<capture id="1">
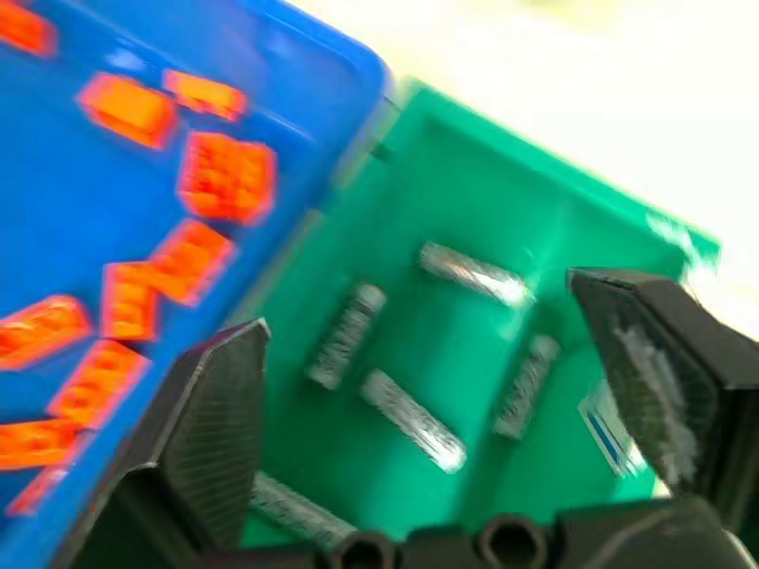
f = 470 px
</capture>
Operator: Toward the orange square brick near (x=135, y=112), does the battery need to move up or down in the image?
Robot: up
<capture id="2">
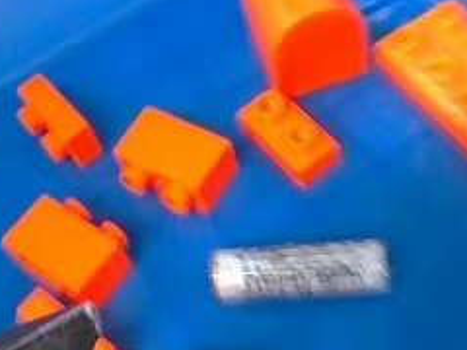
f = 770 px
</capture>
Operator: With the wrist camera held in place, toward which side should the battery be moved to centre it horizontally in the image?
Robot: left
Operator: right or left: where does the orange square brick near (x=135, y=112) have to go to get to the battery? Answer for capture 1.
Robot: right
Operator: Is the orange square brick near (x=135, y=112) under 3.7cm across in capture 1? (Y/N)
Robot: Y
